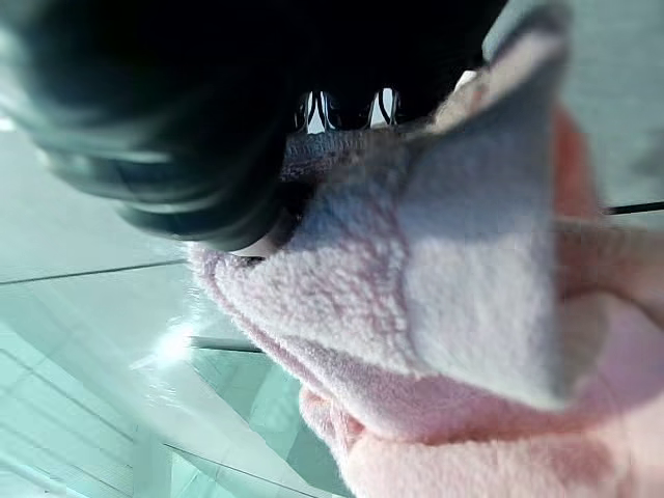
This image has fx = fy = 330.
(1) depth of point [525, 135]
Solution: About 3.5 inches.
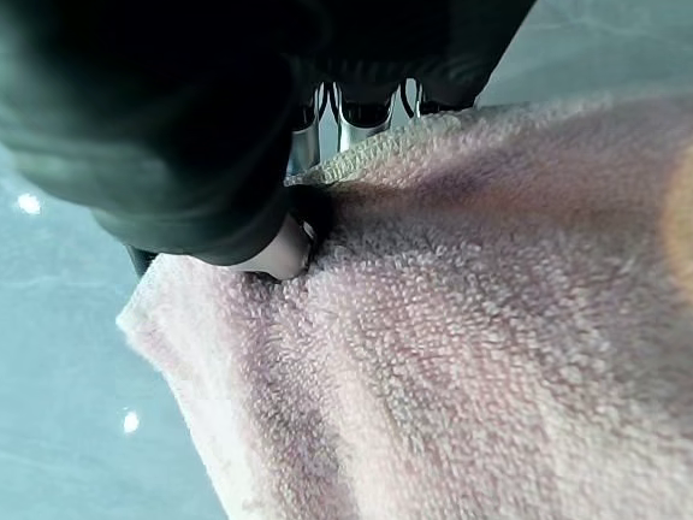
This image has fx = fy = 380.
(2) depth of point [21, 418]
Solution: About 11.9 inches.
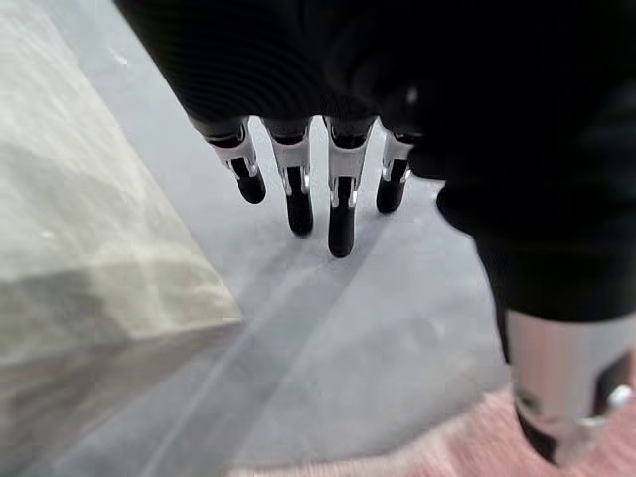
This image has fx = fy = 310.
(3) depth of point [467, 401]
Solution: About 7.3 inches.
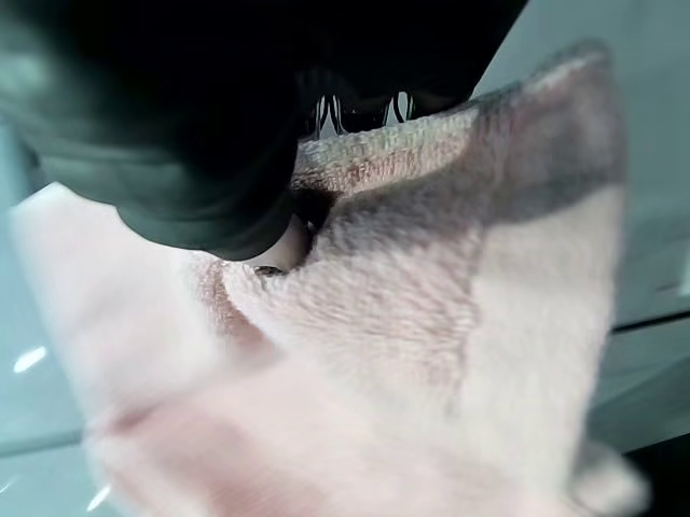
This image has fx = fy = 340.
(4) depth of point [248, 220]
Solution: About 3.1 inches.
